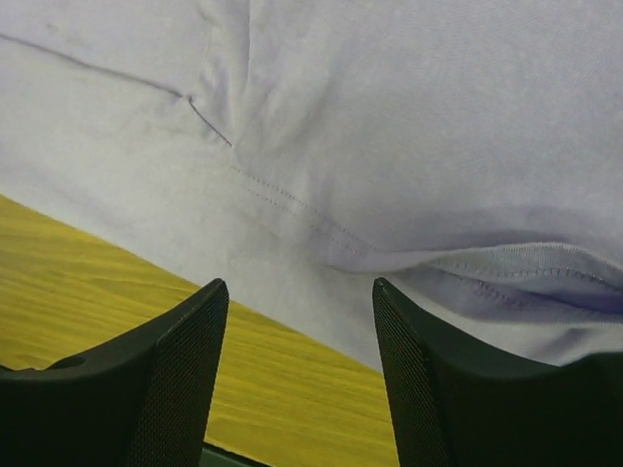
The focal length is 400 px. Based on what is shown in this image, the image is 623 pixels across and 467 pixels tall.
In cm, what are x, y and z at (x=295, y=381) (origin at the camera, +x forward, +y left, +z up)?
(22.9, 0.9, -8.6)

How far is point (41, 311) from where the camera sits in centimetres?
30.2

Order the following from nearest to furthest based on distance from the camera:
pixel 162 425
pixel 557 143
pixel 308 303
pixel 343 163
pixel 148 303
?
pixel 162 425, pixel 557 143, pixel 343 163, pixel 308 303, pixel 148 303

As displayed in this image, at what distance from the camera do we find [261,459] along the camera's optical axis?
0.26 metres

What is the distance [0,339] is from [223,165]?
28.8 centimetres

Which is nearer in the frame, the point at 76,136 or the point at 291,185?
the point at 291,185

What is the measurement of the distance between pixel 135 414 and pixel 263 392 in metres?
0.18

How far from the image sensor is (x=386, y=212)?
17.9 cm

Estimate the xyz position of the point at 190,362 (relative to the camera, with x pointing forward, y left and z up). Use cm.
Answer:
(10.4, 3.2, -3.4)

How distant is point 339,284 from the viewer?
0.20 meters

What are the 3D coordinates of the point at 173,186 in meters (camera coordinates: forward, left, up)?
(0.219, 0.077, 0.026)

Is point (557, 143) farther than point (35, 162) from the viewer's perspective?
No

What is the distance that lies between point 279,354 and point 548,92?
182mm

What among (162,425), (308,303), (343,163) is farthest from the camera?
(308,303)

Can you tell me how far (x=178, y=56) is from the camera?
19.5cm

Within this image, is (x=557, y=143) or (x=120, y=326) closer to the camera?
(x=557, y=143)

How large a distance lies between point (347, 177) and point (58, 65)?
0.18 m

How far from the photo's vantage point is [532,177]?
0.503 ft

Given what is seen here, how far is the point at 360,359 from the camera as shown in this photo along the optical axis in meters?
0.21

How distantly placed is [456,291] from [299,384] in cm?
10.8

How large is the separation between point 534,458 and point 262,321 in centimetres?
18.9

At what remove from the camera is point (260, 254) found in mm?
211

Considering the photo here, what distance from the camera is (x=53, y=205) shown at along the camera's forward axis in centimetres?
25.8
